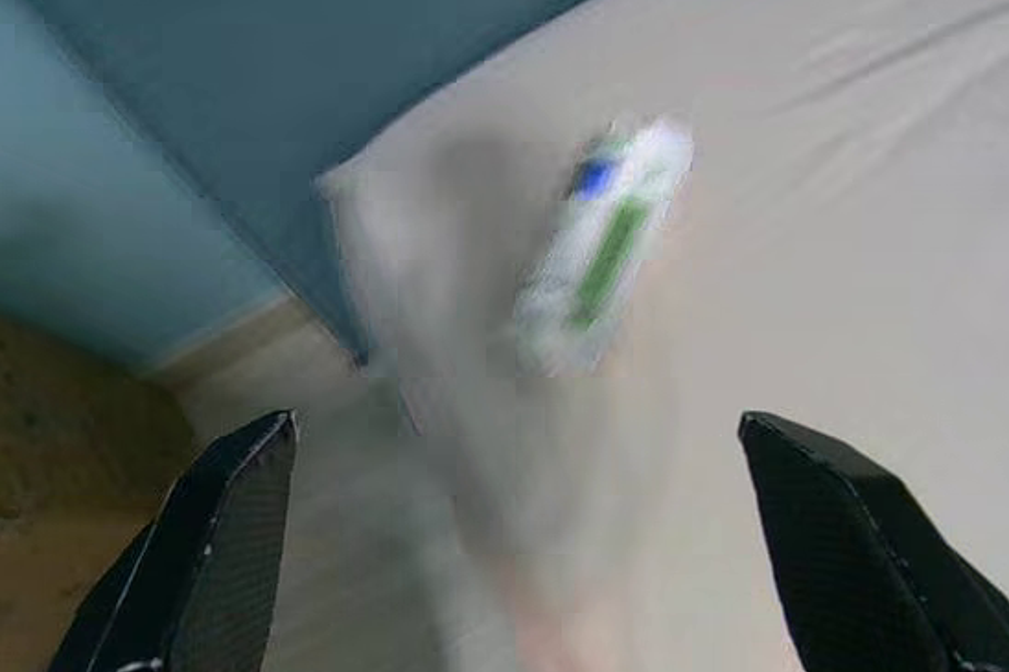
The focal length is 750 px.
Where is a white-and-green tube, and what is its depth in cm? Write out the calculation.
Position in the image: (604, 245)
Opposite edges: (554, 225), (639, 264)
Size in pixels = √((639 - 554)² + (264 - 225)²) = 94 px
True size ≈ 4.6 cm
Depth = focal length × true size / size in pixels = 750 × 4.6 / 94 = 36.7 cm
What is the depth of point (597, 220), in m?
0.363
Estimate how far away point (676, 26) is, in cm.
42.0
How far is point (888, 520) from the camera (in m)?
0.079
